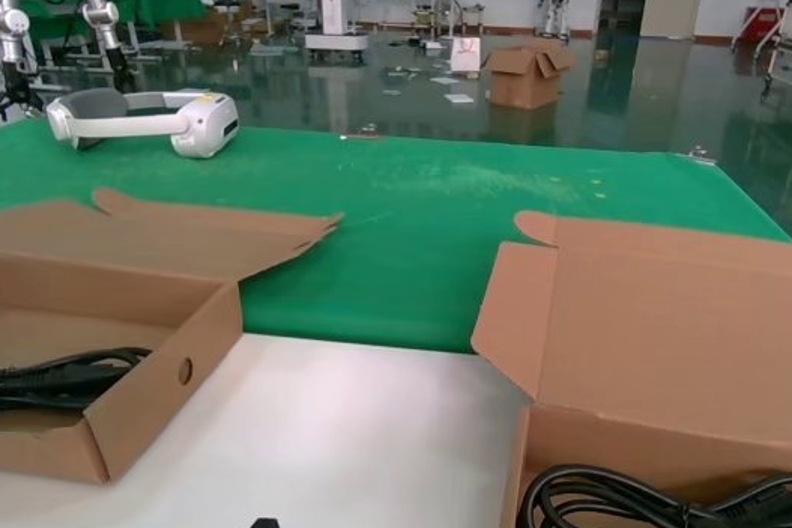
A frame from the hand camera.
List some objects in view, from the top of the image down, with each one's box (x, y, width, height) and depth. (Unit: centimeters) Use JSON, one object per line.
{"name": "white paper bag", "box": [451, 38, 30, 34], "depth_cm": 431.3}
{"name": "closed cardboard box", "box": [485, 39, 91, 69], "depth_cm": 348.7}
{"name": "white VR headset", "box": [45, 89, 194, 69], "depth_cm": 80.8}

